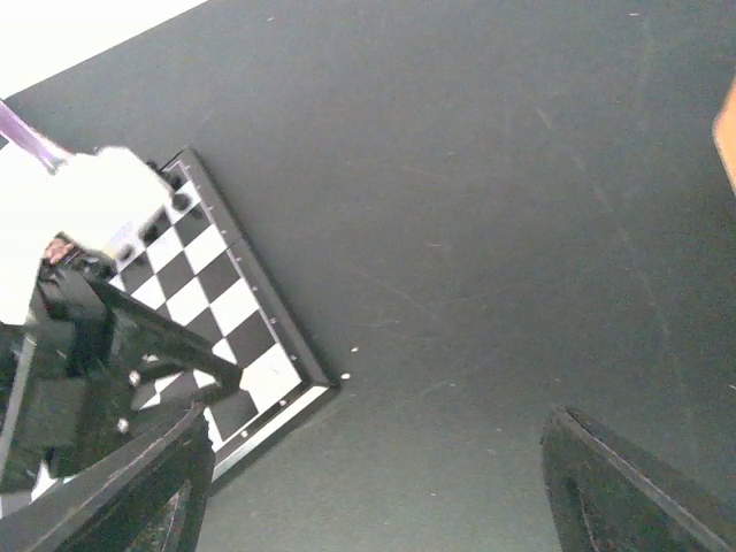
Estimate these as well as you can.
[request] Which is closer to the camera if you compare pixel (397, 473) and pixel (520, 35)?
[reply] Pixel (397, 473).
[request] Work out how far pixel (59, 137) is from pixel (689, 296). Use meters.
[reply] 0.676 metres.
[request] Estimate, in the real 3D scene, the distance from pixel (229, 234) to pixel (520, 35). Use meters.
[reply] 0.265 metres.
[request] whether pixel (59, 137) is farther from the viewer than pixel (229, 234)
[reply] Yes.
